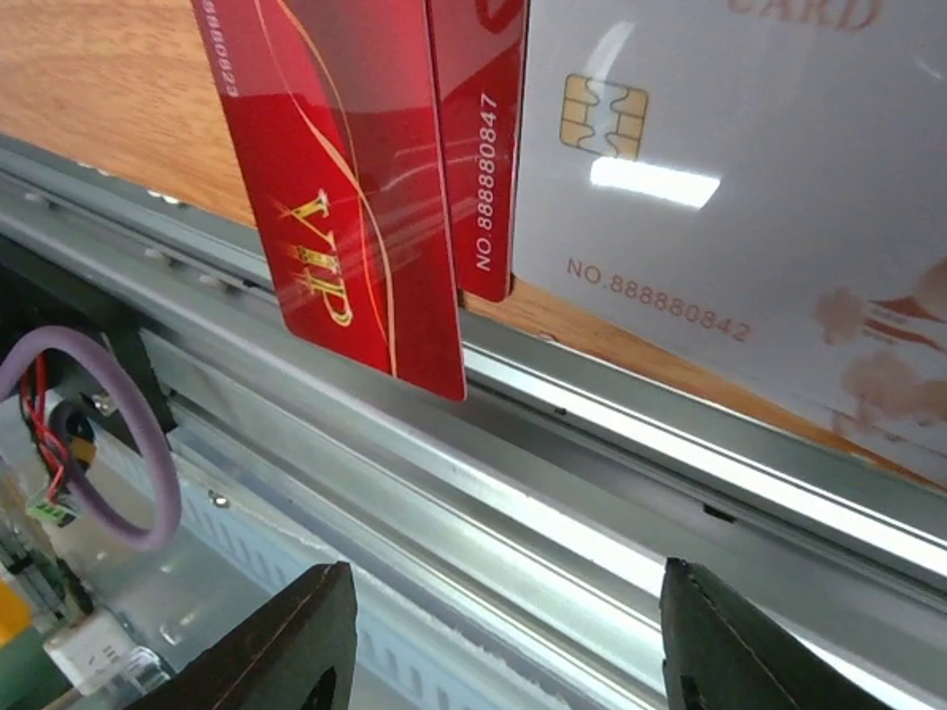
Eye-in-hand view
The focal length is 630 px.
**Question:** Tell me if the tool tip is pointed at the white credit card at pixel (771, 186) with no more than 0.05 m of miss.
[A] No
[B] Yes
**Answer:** A

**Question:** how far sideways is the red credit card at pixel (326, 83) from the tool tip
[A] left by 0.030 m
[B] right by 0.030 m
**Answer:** A

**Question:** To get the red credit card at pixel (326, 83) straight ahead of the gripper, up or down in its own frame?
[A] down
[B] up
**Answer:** B

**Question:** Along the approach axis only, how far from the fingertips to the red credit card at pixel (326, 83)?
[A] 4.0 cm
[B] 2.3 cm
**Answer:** A

